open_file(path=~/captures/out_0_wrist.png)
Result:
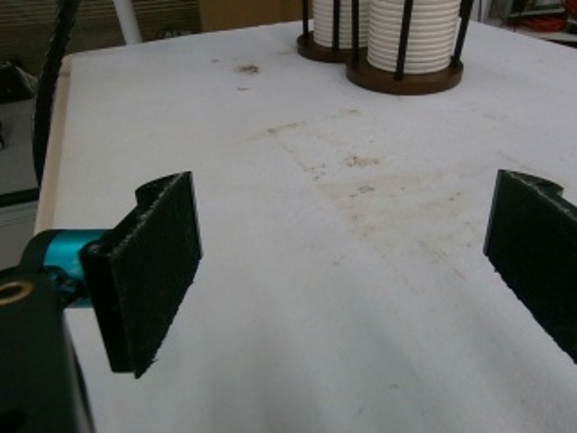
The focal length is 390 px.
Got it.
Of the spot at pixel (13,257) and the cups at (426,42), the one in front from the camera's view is the cups at (426,42).
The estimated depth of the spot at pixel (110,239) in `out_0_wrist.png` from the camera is 3.0 inches.
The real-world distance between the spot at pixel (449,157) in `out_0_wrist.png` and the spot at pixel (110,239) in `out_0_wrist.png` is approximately 8.6 inches.
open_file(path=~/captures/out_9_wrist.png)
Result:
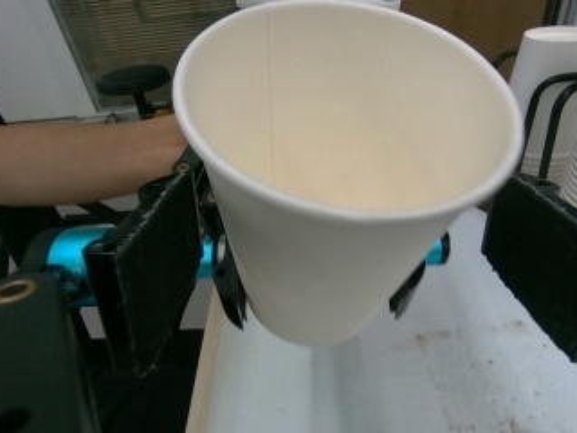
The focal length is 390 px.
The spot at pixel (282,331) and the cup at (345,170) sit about 2.3 inches from each other.
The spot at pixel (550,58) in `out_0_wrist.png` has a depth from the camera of 15.1 inches.
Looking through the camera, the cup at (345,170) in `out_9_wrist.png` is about 5.3 inches away.
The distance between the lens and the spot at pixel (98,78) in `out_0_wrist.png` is 15.9 inches.
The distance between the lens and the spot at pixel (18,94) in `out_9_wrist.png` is 90.3 inches.
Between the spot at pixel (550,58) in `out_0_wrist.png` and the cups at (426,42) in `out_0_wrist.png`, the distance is 6.7 inches.
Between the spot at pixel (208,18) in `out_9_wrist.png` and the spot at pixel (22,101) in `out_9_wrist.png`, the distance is 45.8 inches.
